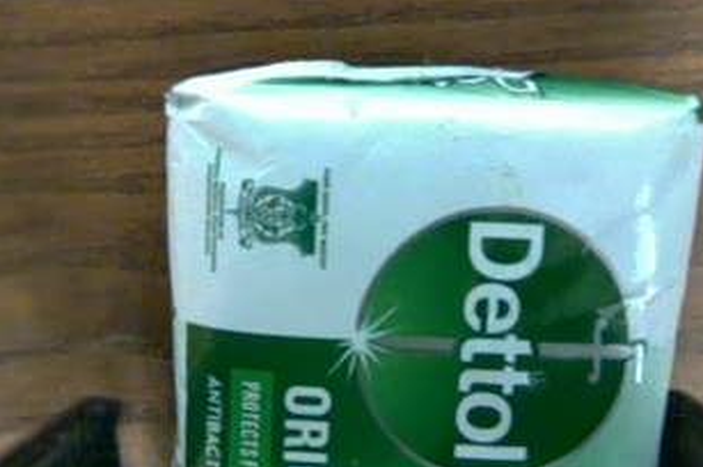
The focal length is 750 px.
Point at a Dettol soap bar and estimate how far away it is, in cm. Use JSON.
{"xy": [445, 328], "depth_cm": 7.2}
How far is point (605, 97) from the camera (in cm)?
7.3
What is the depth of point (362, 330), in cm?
7.2
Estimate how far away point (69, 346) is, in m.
0.101
